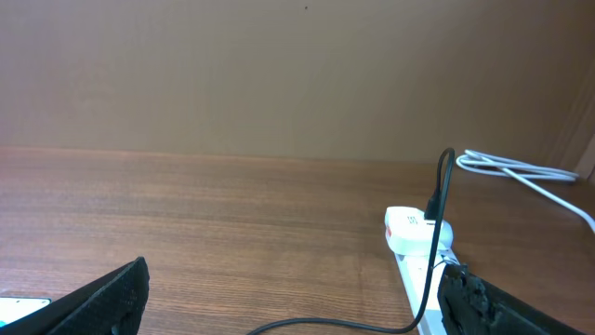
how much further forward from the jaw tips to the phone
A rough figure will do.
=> ~14 cm
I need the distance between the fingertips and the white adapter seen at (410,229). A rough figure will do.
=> ~28 cm
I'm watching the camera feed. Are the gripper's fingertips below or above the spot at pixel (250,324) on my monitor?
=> Above
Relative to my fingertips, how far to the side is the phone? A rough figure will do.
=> Left by 27 cm
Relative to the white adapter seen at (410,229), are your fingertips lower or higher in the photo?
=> Lower
